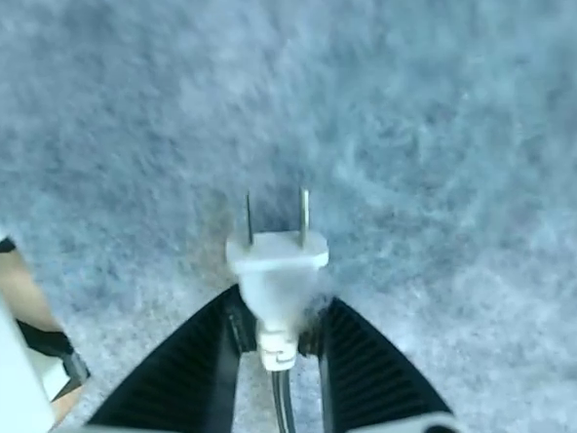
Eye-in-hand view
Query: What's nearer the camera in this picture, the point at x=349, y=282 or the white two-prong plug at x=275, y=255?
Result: white two-prong plug at x=275, y=255
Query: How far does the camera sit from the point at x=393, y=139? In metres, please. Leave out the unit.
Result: 0.108
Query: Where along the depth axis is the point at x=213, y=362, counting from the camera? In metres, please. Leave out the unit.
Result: 0.093
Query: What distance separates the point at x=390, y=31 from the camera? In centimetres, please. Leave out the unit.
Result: 9.8
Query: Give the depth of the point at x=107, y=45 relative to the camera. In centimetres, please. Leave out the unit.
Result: 10.6
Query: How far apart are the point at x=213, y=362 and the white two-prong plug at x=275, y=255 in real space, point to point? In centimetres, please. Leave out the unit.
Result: 2.6
